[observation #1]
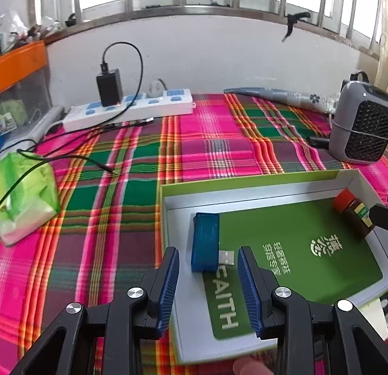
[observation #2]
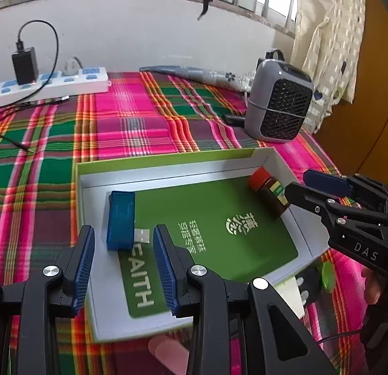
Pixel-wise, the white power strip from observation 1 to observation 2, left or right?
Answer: Left
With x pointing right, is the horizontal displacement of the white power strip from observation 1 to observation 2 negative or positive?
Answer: Negative
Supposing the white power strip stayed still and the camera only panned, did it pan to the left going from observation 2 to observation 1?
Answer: Yes
